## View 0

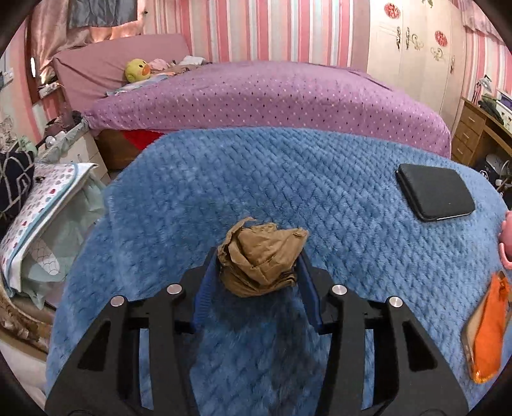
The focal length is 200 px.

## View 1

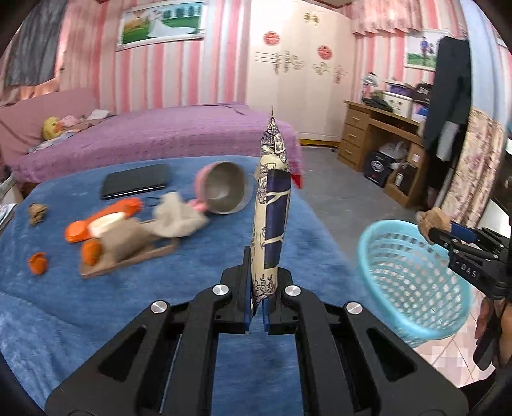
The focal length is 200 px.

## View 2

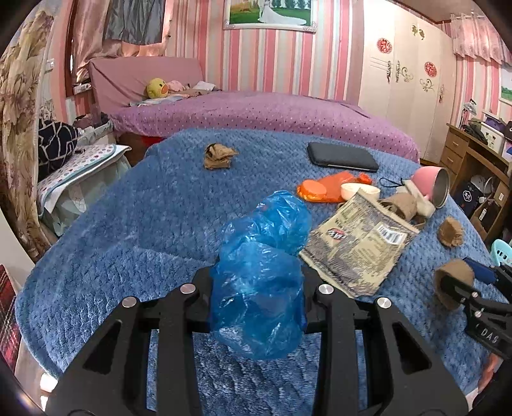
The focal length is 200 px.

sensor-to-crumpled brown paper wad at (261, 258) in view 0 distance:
98 millimeters
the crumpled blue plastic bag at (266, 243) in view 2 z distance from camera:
98 millimeters
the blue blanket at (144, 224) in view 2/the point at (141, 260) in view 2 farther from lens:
the blue blanket at (144, 224) in view 2
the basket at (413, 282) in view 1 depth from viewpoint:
308 millimeters
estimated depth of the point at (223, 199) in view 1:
326 millimeters
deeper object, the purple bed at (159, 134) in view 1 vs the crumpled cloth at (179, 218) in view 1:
the purple bed
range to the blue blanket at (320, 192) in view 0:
180 millimeters
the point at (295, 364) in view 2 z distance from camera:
104 millimeters
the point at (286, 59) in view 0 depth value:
2029 millimeters
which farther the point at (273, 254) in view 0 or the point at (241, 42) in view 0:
the point at (241, 42) in view 0
